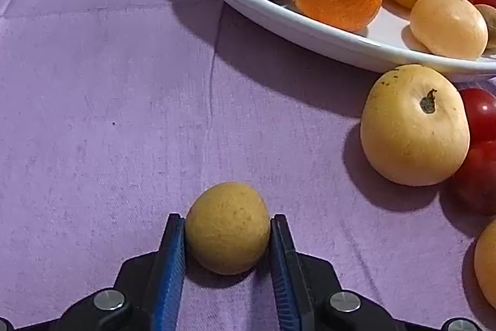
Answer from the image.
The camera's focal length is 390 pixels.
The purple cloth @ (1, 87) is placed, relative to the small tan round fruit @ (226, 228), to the left in this shot.
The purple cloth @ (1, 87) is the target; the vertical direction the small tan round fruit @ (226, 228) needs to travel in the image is up.
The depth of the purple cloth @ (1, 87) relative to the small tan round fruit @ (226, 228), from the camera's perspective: farther.
